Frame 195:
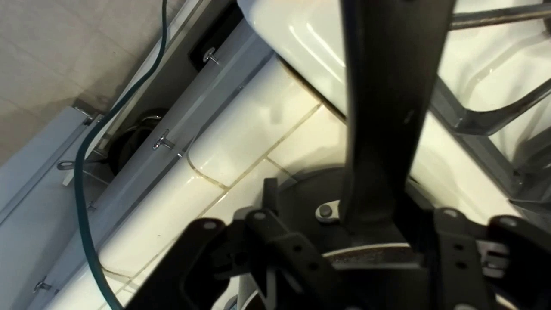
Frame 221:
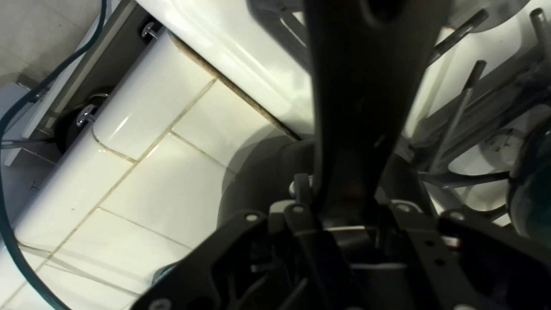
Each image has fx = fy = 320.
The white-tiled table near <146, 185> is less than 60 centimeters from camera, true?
Yes.
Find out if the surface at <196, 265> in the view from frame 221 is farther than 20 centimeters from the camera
No.
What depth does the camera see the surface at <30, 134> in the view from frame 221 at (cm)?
81.3 centimeters.
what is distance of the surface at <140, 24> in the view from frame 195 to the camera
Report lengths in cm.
105.2 centimeters.
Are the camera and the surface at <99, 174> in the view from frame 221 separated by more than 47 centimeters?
No.
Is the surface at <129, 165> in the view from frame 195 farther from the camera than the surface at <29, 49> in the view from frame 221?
No.
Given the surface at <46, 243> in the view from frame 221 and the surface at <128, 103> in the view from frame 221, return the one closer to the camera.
The surface at <128, 103> in the view from frame 221.
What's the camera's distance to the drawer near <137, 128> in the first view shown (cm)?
88.6 centimeters.
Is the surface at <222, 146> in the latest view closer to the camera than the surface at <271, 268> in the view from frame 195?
No.
